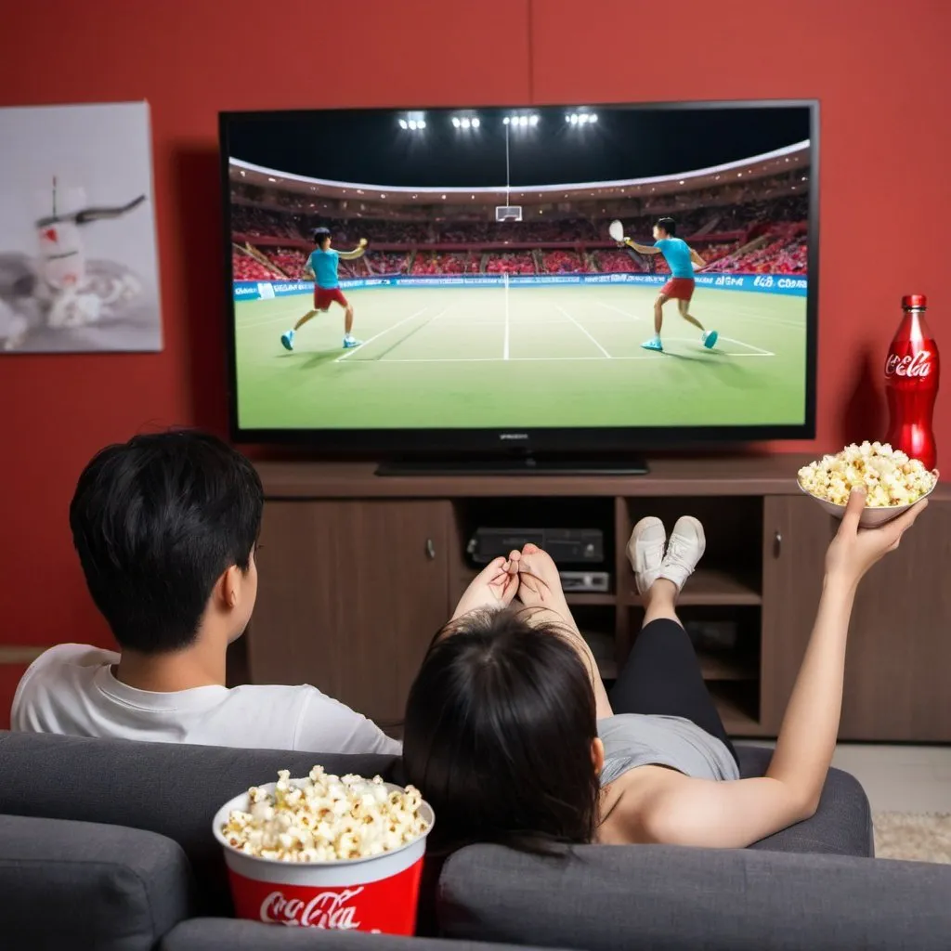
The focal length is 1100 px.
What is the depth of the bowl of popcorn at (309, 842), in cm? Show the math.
Edges: (212, 823), (434, 823)
Real span ~ 18.2 cm
Apparent span = 434 - 212 = 222 px
Distance from the camera = focal length * real span / apparent span = 1100 * 18.2 / 222 = 90.2 cm
